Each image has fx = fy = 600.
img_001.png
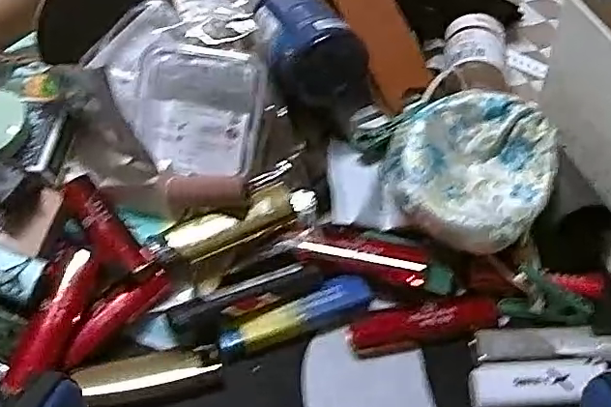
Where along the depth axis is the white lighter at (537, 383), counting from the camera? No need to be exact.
Roughly 27 cm.
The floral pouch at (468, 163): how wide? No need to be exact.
Roughly 9 cm.
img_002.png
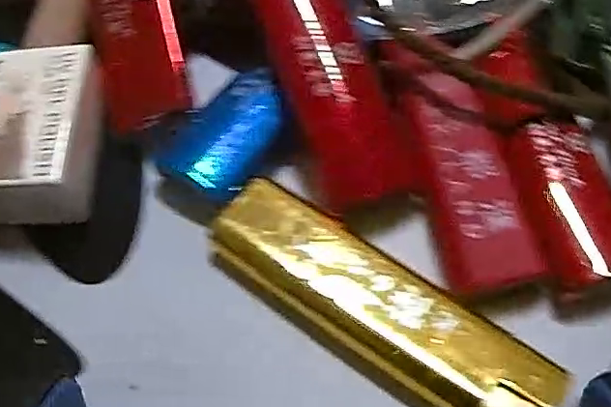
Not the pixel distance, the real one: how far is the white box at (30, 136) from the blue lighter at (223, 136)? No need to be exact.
Close to 4 cm.
